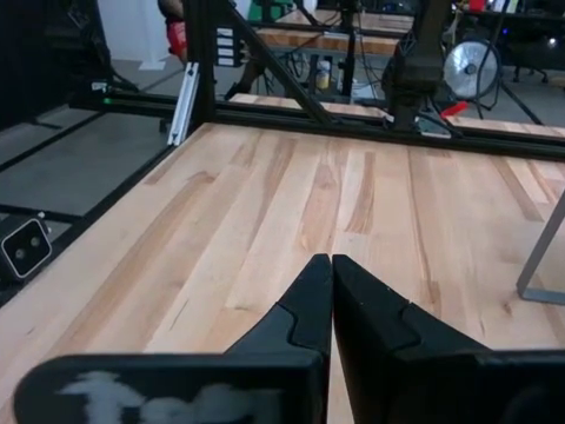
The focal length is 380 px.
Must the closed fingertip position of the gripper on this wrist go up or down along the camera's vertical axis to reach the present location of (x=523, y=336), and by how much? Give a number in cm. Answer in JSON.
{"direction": "down", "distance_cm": 9.0}

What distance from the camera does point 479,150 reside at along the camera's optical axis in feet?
2.083

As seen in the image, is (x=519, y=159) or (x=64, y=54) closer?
(x=519, y=159)

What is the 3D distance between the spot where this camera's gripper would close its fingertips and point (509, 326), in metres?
0.301

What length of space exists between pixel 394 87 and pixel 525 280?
1.273ft

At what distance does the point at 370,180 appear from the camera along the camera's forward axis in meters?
0.546

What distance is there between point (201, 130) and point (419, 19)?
15.59 inches

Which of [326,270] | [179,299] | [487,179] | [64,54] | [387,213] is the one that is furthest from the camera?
[64,54]

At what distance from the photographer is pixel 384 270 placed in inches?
15.35

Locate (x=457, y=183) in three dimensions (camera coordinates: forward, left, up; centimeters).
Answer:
(54.8, -25.6, 4.2)

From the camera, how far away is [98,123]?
3.001 m

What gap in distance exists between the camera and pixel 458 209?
49.0 centimetres

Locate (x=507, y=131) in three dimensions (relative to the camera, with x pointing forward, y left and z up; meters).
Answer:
(0.674, -0.411, 0.147)

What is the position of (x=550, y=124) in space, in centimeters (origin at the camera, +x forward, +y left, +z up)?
(310.9, -226.8, 74.3)

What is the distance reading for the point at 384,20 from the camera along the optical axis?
1.911 metres

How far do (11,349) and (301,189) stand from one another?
349mm

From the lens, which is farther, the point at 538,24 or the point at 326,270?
the point at 538,24

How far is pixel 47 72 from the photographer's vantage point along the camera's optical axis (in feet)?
10.241

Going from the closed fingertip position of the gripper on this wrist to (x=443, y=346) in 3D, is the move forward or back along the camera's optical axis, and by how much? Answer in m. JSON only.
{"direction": "back", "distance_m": 0.051}

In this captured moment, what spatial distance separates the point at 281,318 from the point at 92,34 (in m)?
0.802

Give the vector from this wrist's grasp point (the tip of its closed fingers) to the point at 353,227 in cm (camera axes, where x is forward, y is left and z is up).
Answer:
(34.2, -6.8, -0.1)

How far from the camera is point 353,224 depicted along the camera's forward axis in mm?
458

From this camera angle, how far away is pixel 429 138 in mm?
641

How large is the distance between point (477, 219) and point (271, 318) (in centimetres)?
47.1

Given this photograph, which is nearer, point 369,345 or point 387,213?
point 369,345

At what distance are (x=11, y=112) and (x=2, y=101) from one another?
0.093 m

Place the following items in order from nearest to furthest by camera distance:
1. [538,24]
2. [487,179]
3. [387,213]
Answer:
[387,213] → [487,179] → [538,24]
